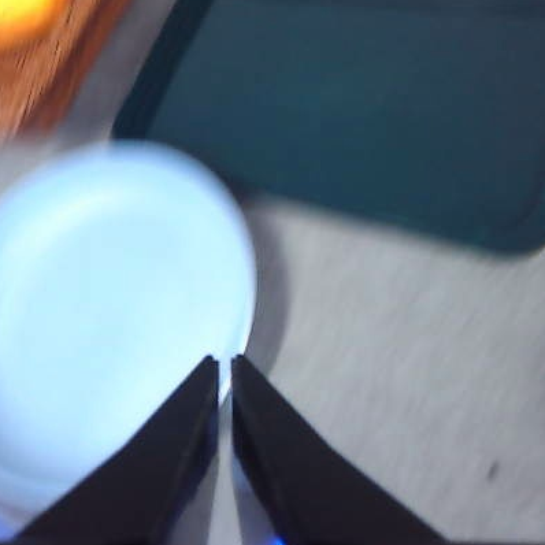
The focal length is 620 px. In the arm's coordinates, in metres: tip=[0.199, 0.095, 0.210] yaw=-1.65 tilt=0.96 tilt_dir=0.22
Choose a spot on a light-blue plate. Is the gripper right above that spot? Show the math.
Light-blue plate: at (108, 273)
Where the gripper would land: (382, 491)
Gap right in the image: about -0.145 m
Gap up in the image: about 0.125 m
Image right, in the arm's axes = (cos(yaw), sin(yaw)) = (cos(-1.65), sin(-1.65)) = (-0.079, -0.997)
Image up, in the arm's axes = (-sin(yaw), cos(yaw)) = (0.997, -0.079)
Move = gap right * image right + gap up * image up = -0.145 * (-0.079, -0.997) + 0.125 * (0.997, -0.079) = (0.136, 0.135) m
Target = tip + move = (0.199, 0.095) + (0.136, 0.135) = (0.335, 0.230) m
Distance to move = sqrt(0.136^2 + 0.135^2) = 0.192 m
Lined up (within 0.02 m)? 0.192 >= 0.02, so no
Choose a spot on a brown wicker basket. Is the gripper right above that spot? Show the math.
Brown wicker basket: at (21, 95)
Where the gripper would land: (382, 491)
Gap right in the image: about -0.175 m
Gap up in the image: about 0.218 m
Image right, in the arm's axes = (cos(yaw), sin(yaw)) = (cos(-1.65), sin(-1.65)) = (-0.079, -0.997)
Image up, in the arm's axes = (-sin(yaw), cos(yaw)) = (0.997, -0.079)
Move = gap right * image right + gap up * image up = -0.175 * (-0.079, -0.997) + 0.218 * (0.997, -0.079) = (0.231, 0.157) m
Target = tip + move = (0.199, 0.095) + (0.231, 0.157) = (0.430, 0.252) m
Distance to move = sqrt(0.231^2 + 0.157^2) = 0.279 m
Lined up (within 0.02 m)? 0.279 >= 0.02, so no
